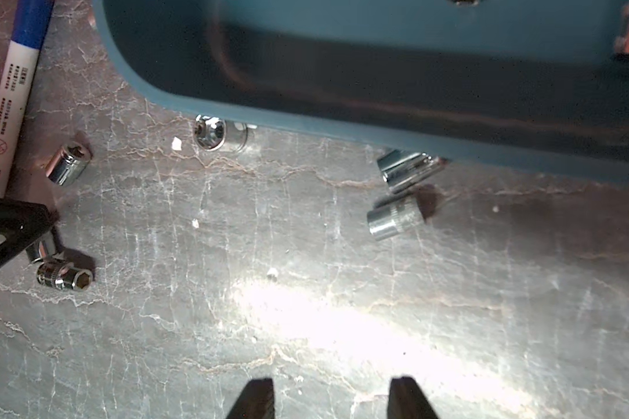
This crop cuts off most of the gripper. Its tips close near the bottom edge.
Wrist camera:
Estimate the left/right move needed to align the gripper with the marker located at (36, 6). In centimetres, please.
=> left 17.9
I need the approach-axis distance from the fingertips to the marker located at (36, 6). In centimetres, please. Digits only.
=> 19.5
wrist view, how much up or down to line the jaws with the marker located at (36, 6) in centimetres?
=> up 7.0
